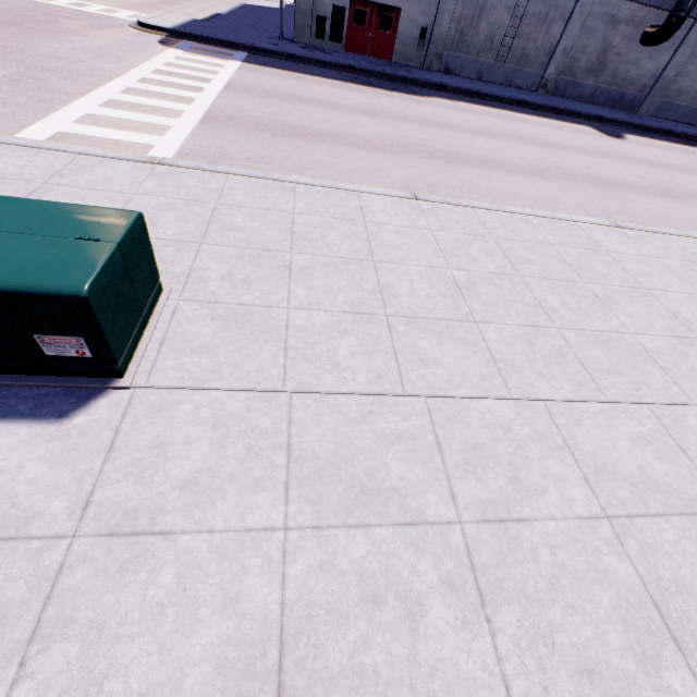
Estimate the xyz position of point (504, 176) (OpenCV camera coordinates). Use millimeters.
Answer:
(4589, -5037, 10234)

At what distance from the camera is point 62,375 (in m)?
3.09

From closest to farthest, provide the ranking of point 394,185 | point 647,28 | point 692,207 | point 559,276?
1. point 559,276
2. point 394,185
3. point 692,207
4. point 647,28

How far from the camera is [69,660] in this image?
6.43 feet

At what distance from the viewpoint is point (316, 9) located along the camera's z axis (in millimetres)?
19641

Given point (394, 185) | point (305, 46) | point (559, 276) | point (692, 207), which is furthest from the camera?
point (305, 46)

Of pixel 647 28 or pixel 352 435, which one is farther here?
pixel 647 28

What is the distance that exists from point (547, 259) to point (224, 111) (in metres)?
9.60

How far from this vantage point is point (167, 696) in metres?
1.93

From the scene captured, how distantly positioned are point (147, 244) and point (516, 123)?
18.4 metres

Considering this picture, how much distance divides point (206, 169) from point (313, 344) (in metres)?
4.78

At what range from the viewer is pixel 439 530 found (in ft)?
9.12

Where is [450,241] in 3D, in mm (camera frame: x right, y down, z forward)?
(1823, -1920, 6238)

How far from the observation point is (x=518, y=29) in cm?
2100

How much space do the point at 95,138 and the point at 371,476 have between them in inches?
351

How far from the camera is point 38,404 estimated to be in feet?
9.64

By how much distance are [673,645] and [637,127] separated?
93.5 feet

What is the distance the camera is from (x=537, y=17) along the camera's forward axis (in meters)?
20.7

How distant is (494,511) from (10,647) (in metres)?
3.32

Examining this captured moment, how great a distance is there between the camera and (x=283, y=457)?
9.77 feet

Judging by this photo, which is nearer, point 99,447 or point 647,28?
point 99,447

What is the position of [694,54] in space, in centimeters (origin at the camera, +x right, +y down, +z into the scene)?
(2245, -1905, 2262)

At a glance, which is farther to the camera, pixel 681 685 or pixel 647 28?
pixel 647 28
